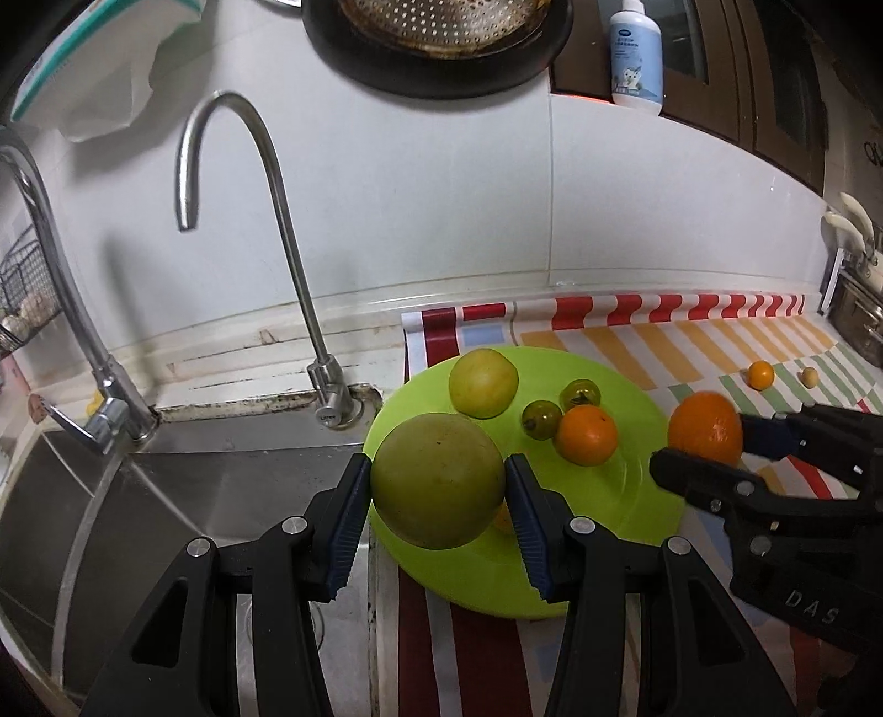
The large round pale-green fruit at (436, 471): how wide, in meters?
0.044 m
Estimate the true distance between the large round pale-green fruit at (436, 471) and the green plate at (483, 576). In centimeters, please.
9.3 cm
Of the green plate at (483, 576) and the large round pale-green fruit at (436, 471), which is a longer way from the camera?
the green plate
